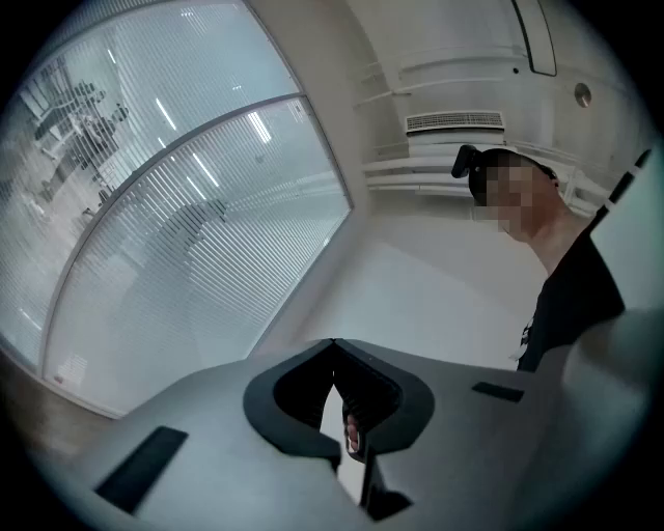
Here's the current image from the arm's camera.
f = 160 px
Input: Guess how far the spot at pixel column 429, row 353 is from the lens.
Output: 78.4 cm
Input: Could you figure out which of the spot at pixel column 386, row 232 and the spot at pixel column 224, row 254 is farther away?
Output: The spot at pixel column 386, row 232
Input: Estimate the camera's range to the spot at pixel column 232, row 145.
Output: 58.1 cm
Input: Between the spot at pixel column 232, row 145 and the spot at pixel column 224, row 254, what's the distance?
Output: 54.8 cm
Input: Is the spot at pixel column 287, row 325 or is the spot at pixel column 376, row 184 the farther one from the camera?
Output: The spot at pixel column 376, row 184
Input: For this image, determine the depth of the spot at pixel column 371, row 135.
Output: 141.9 cm
